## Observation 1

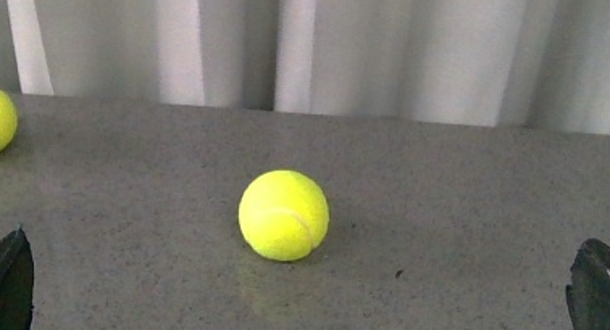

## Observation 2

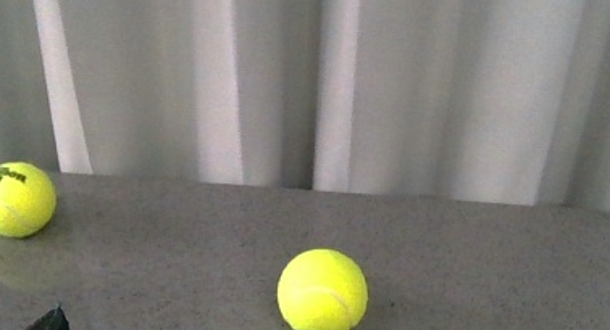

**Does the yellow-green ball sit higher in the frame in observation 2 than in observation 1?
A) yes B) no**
B

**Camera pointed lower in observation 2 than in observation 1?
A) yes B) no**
B

